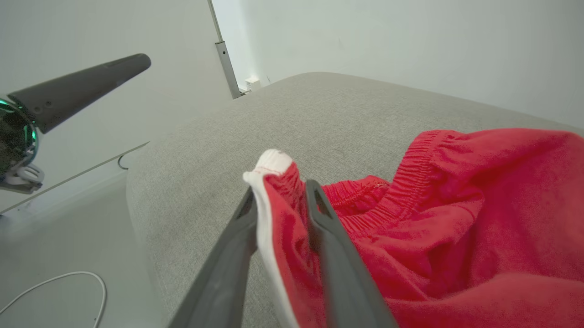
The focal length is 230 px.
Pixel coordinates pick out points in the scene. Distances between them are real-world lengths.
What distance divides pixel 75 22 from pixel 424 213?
1.13 metres

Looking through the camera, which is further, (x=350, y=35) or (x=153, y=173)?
(x=350, y=35)

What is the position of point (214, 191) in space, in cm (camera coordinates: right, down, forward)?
(-9.5, 1.4, 26.9)

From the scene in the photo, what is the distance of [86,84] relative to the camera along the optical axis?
16.5 cm

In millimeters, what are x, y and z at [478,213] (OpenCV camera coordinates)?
(123, 23, 143)

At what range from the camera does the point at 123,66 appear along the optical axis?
158 mm

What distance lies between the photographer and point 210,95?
104.7 centimetres

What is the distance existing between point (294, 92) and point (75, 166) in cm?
83.3

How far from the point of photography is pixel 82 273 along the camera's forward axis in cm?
66.8

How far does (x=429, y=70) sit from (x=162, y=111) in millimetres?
999

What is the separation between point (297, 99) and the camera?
1.389 ft

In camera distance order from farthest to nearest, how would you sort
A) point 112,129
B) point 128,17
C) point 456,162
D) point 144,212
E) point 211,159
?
1. point 112,129
2. point 128,17
3. point 211,159
4. point 144,212
5. point 456,162

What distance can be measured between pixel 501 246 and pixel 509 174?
4.6 cm

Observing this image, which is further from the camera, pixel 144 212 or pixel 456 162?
pixel 144 212

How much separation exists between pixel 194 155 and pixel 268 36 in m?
0.78

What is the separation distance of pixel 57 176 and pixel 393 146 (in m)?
1.01

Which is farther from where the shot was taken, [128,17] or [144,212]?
[128,17]

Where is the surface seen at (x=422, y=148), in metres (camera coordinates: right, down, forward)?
(0.098, -0.024, 0.166)

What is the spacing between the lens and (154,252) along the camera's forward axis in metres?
0.23

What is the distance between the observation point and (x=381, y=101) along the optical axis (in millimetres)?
344

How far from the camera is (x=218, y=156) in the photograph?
327mm

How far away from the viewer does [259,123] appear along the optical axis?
37.7cm

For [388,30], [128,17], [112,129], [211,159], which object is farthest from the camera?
[112,129]
